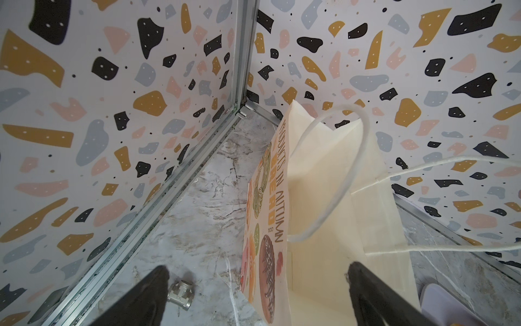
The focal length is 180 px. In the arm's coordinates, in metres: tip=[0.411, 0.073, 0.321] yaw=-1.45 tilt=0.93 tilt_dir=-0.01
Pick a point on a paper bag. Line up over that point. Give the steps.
Paper bag: at (286, 292)
Going straight down, the gripper lands at: (228, 269)
Offset right in the image: about 0.030 m
Offset up in the image: about -0.012 m
Image right, in the arm's axes = (cos(yaw), sin(yaw)) = (cos(-1.45), sin(-1.45)) = (0.121, -0.993)
Image up, in the arm's axes = (-sin(yaw), cos(yaw)) = (0.993, 0.121)
Move = offset right * image right + offset up * image up = 0.030 * (0.121, -0.993) + (-0.012) * (0.993, 0.121) = (-0.008, -0.031) m
Target = tip + move = (0.411, 0.073) + (-0.008, -0.031) = (0.403, 0.042) m
Length of the move = sqrt((-0.008)^2 + (-0.031)^2) = 0.032 m
Lined up before the move (within 0.02 m)? 0.032 >= 0.02, so no
